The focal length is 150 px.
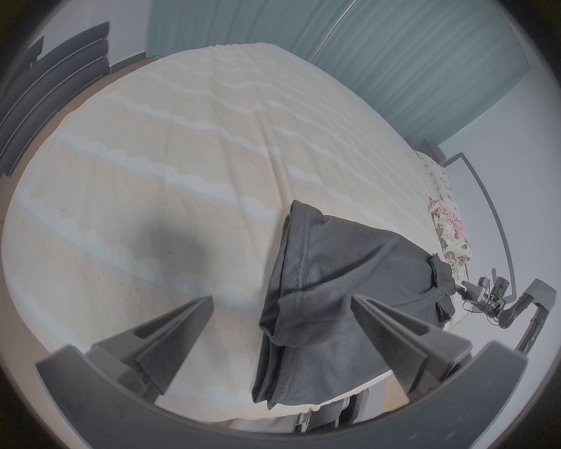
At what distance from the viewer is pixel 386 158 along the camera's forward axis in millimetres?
403

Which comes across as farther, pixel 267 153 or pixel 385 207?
pixel 385 207

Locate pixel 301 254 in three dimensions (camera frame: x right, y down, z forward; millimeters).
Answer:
(17, 24, 121)

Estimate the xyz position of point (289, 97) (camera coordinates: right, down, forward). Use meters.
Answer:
(0.021, -0.276, 0.276)

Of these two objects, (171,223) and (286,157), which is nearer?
(171,223)

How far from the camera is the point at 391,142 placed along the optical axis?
577 mm

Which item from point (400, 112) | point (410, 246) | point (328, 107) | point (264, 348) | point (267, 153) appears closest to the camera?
point (264, 348)

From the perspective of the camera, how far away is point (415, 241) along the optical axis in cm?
28.8

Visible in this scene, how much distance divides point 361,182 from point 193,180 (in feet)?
0.830

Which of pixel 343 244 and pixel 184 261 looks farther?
pixel 343 244

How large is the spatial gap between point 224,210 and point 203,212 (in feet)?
0.056

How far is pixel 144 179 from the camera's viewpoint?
99 mm

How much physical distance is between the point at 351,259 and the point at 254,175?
0.133 metres

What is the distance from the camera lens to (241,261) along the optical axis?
0.113 meters

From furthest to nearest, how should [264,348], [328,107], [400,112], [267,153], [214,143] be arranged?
[400,112] → [328,107] → [267,153] → [214,143] → [264,348]

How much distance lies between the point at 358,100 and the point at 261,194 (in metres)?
1.064

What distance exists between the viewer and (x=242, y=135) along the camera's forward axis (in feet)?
0.547

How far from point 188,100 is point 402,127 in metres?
2.005

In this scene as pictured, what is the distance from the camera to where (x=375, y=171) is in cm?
30.5

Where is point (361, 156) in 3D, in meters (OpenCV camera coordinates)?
(0.177, -0.147, 0.295)

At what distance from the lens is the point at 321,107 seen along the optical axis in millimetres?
322

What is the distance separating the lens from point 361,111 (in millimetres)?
572

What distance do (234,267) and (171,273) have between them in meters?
0.045
